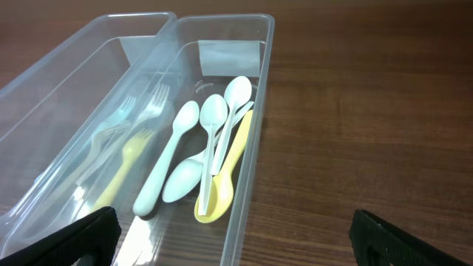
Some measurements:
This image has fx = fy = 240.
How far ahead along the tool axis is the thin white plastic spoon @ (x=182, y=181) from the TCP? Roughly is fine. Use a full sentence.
Looking down the gripper's axis, the fingertips are behind the thin white plastic spoon @ (x=182, y=181) by 131 mm.
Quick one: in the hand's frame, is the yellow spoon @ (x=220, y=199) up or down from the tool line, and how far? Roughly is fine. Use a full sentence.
The up/down offset of the yellow spoon @ (x=220, y=199) from the tool axis, in the gripper's own frame, is 80 mm down.
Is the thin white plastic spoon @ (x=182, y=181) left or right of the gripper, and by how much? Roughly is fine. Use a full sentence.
Centering the tool tip on the thin white plastic spoon @ (x=182, y=181) calls for a sideways translation of 54 mm left.
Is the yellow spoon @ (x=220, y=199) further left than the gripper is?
yep
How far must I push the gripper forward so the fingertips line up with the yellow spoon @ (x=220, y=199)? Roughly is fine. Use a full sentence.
The gripper's remaining advance to be level with the yellow spoon @ (x=220, y=199) is 106 mm.
